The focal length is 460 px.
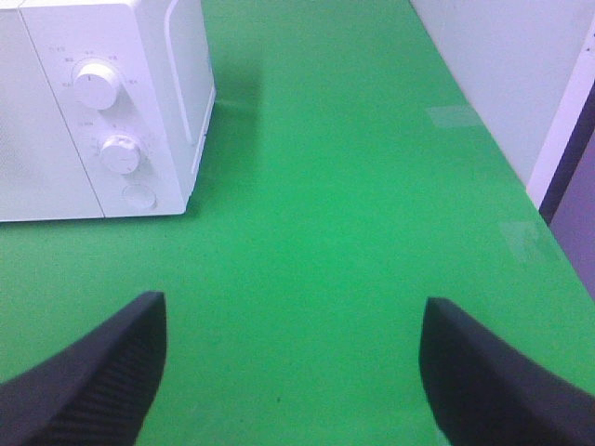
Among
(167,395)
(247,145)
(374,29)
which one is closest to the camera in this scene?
(167,395)

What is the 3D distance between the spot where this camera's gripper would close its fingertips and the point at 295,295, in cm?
34.9

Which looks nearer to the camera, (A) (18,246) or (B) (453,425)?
(B) (453,425)

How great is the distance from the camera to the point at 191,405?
1.279ft

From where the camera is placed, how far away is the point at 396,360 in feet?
1.340

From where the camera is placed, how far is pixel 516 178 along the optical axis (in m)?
0.582

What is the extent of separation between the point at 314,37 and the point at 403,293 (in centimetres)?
60.9

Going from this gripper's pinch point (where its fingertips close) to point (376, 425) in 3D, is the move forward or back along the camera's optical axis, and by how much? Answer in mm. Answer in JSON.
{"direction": "forward", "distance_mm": 249}

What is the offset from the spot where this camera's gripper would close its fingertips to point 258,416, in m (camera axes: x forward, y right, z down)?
(0.259, -0.032, 0.140)

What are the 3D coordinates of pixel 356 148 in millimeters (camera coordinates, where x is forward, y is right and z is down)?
(640, 81, -80)

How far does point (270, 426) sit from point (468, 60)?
603 millimetres

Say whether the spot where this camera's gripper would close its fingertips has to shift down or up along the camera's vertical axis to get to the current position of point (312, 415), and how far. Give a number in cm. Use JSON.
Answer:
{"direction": "down", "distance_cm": 13.8}

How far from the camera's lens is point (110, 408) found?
0.262 ft

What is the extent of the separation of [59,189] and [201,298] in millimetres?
200

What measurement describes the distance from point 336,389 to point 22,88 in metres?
0.385

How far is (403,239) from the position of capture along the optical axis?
514 mm

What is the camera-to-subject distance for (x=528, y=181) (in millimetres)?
569

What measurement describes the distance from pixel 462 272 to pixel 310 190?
0.204m

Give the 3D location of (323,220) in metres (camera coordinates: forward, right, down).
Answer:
(0.539, 0.030, 0.017)

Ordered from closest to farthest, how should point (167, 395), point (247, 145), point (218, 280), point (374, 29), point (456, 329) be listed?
point (456, 329) < point (167, 395) < point (218, 280) < point (247, 145) < point (374, 29)

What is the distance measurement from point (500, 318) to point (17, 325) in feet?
1.510

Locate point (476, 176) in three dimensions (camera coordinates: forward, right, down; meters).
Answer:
(0.589, 0.225, -0.038)

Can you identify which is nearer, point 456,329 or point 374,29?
point 456,329

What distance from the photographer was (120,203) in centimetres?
52.2

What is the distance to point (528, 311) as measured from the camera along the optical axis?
0.441 metres

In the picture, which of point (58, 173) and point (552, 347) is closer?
point (552, 347)

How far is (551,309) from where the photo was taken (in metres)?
0.442
